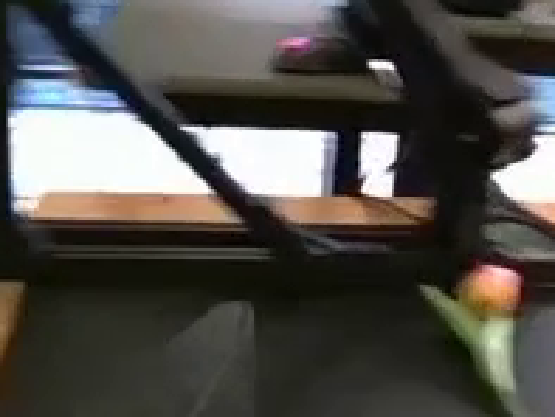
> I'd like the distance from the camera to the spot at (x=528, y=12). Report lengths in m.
1.096 metres
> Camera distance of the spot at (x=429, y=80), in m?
0.692 metres
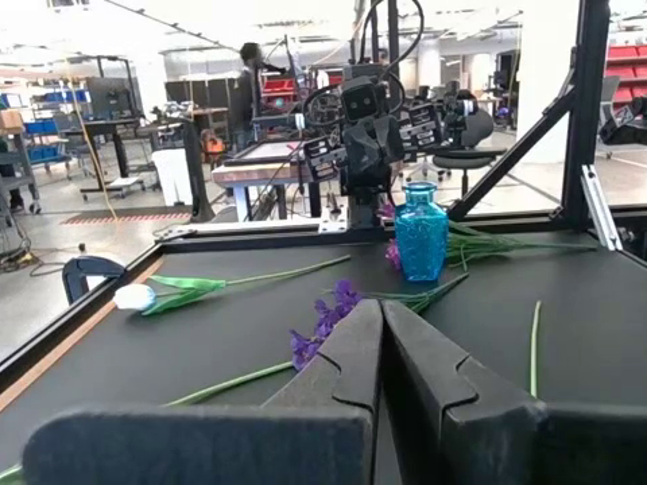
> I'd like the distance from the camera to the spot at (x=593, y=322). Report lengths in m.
0.443 metres
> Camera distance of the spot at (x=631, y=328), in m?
0.426 metres
